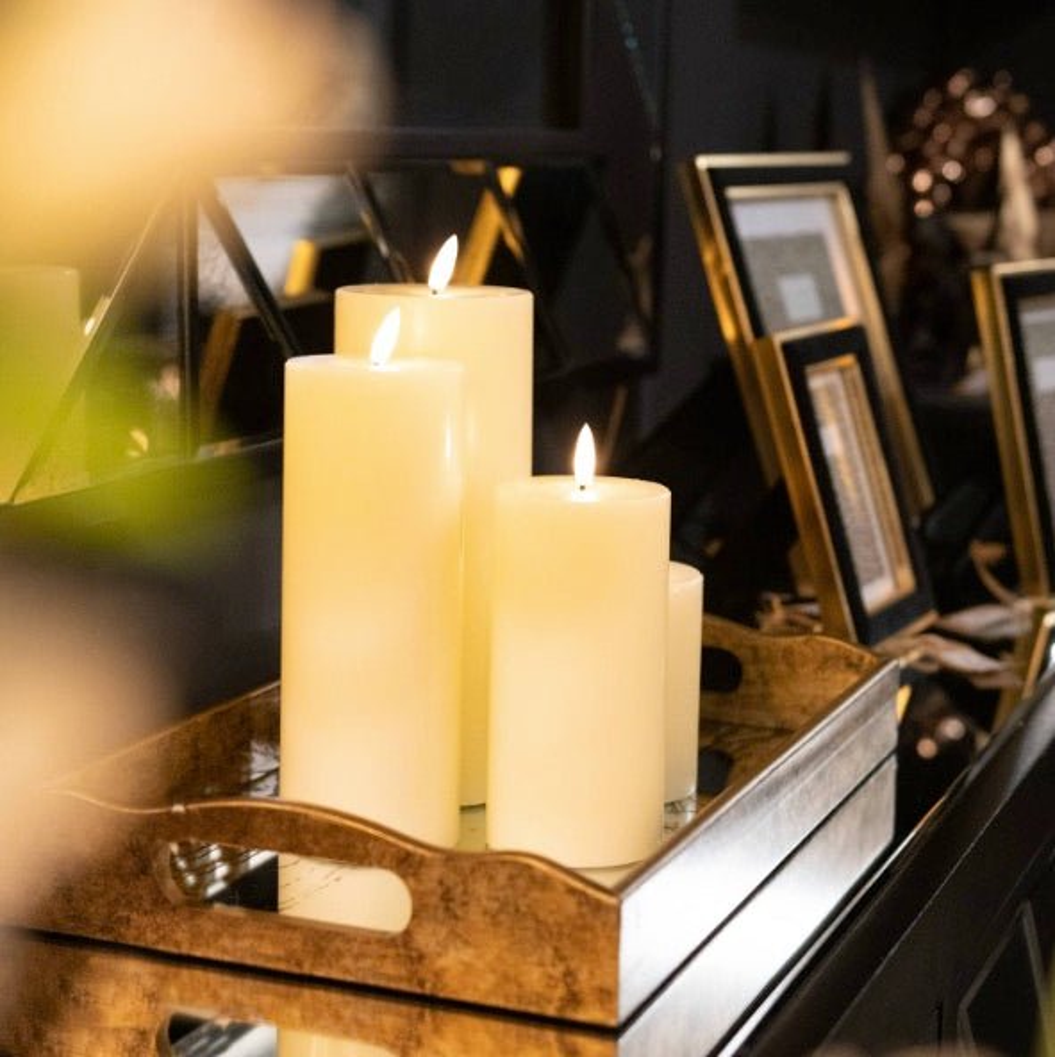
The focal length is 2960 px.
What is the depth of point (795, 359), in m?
1.77
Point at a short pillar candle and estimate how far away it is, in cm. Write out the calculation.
Pixel: (577, 668)
Opposite edges: (573, 865), (584, 475)
Size in pixels = sqrt((584 - 573)^2 + (865 - 475)^2) = 390 px
Actual size ≈ 15.8 cm
Depth = focal length * actual size / size in pixels = 2960 * 15.8 / 390 = 119.9 cm
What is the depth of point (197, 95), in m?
1.45
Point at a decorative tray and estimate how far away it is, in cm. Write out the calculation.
Pixel: (470, 897)
Opposite edges: (34, 911), (891, 811)
Size in pixels = sqrt((891 - 34)^2 + (911 - 811)^2) = 863 px
Actual size ≈ 34.4 cm
Depth = focal length * actual size / size in pixels = 2960 * 34.4 / 863 = 118.0 cm
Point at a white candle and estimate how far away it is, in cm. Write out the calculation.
Pixel: (490, 443)
Opposite edges: (452, 288), (479, 802)
Size in pixels = sqrt((479 - 452)^2 + (802 - 288)^2) = 515 px
Actual size ≈ 22.4 cm
Depth = focal length * actual size / size in pixels = 2960 * 22.4 / 515 = 128.7 cm
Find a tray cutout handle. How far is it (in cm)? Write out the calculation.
Pixel: (282, 884)
Opposite edges: (154, 865), (413, 906)
Size in pixels = sqrt((413 - 154)^2 + (906 - 865)^2) = 262 px
Actual size ≈ 10.9 cm
Depth = focal length * actual size / size in pixels = 2960 * 10.9 / 262 = 123.1 cm
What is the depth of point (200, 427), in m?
1.45
